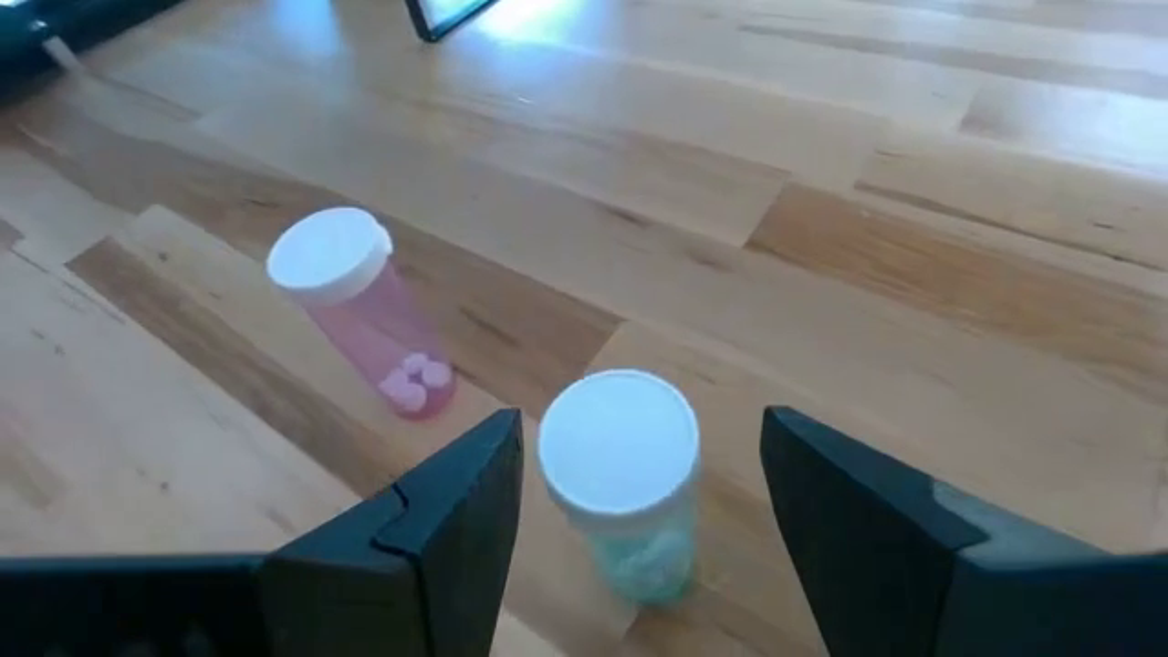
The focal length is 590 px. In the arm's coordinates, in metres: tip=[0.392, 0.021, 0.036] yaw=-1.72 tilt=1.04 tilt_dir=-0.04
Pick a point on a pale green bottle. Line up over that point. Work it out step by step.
Pale green bottle: at (630, 491)
Spot straight below the gripper: (652, 431)
Error right in the image ≈ -0.003 m
Error up in the image ≈ -0.017 m
Image right, in the arm's axes = (cos(yaw), sin(yaw)) = (cos(-1.72), sin(-1.72)) = (-0.149, -0.989)
Image up, in the arm's axes = (-sin(yaw), cos(yaw)) = (0.989, -0.149)
Move = error right * image right + error up * image up = -0.003 * (-0.149, -0.989) + (-0.017) * (0.989, -0.149) = (-0.016, 0.005) m
Target = tip + move = (0.392, 0.021) + (-0.016, 0.005) = (0.376, 0.026) m
Distance to move = sqrt((-0.016)^2 + 0.005^2) = 0.017 m
Lined up already (within 0.02 m)? 0.017 < 0.02, so yes
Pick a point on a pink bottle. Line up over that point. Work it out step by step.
Pink bottle: at (367, 316)
Spot straight below the gripper: (652, 431)
Error right in the image ≈ -0.065 m
Error up in the image ≈ 0.037 m
Image right, in the arm's axes = (cos(yaw), sin(yaw)) = (cos(-1.72), sin(-1.72)) = (-0.149, -0.989)
Image up, in the arm's axes = (-sin(yaw), cos(yaw)) = (0.989, -0.149)
Move = error right * image right + error up * image up = -0.065 * (-0.149, -0.989) + 0.037 * (0.989, -0.149) = (0.046, 0.059) m
Target = tip + move = (0.392, 0.021) + (0.046, 0.059) = (0.438, 0.080) m
Distance to move = sqrt(0.046^2 + 0.059^2) = 0.075 m
Lined up already (within 0.02 m)? 0.075 >= 0.02, so no
